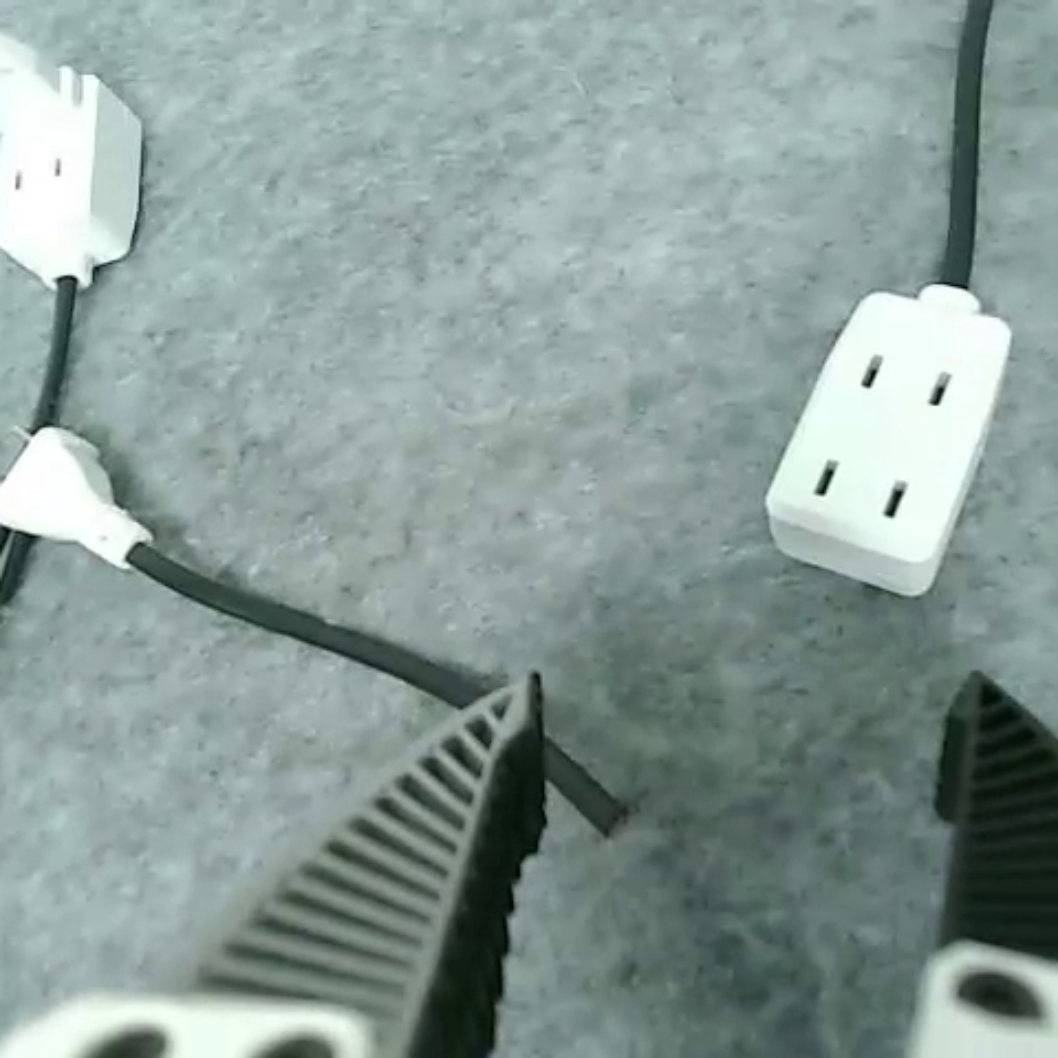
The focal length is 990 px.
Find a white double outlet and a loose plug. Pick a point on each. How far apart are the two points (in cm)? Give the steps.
White double outlet: pixel (891, 441), depth ≈ 15.1 cm
Loose plug: pixel (58, 490), depth ≈ 19.2 cm
Gap across the image ≈ 15.1 cm
Depth gap = 19.2 − 15.1 = 4.1 cm
Straight-line distance = √(gap across the image² + depth gap²) = √(15.1² + 4.1²) = 15.6 cm
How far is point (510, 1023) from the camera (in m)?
0.151
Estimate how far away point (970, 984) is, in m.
0.075
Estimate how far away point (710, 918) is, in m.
0.150
